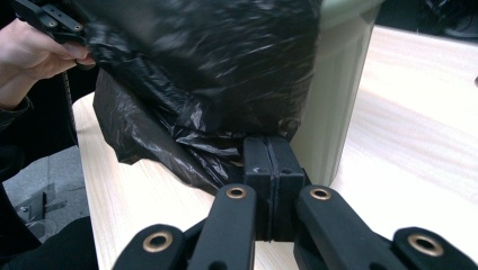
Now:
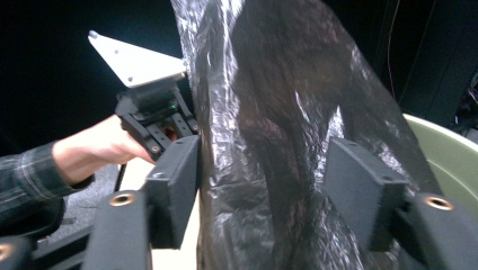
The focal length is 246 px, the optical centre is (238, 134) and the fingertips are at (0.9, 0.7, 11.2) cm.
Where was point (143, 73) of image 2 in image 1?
out of view
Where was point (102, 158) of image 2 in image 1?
[17, 65]
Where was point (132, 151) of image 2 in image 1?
[40, 44]
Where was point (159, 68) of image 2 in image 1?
out of view
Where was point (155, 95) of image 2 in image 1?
out of view
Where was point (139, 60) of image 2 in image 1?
out of view
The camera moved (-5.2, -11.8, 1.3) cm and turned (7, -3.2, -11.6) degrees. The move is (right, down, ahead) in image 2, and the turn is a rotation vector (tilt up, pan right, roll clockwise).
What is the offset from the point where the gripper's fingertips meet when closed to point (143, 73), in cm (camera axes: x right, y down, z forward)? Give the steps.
Same point in image 1: out of view, so can't triangulate
Depth by eye ≈ 23.4 cm
Right of the camera = (x - centre x) · depth / focal length = (143 - 238) · 23.4 / 246 = -9.0 cm
Down from the camera = (y - centre y) · depth / focal length = (73 - 134) · 23.4 / 246 = -5.8 cm
Offset = (right, down, depth) - fingertips = (-9.0, -5.8, 23.4) - (0.9, 0.7, 11.2) = (-9.9, -6.5, 12.2) cm
Between the fingers? no
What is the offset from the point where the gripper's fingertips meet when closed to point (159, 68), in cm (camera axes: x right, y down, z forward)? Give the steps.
Same point in image 1: out of view, so can't triangulate
Depth by eye ≈ 24.1 cm
Right of the camera = (x - centre x) · depth / focal length = (159 - 238) · 24.1 / 246 = -7.7 cm
Down from the camera = (y - centre y) · depth / focal length = (68 - 134) · 24.1 / 246 = -6.5 cm
Offset = (right, down, depth) - fingertips = (-7.7, -6.5, 24.1) - (0.9, 0.7, 11.2) = (-8.6, -7.2, 12.9) cm
Between the fingers? no
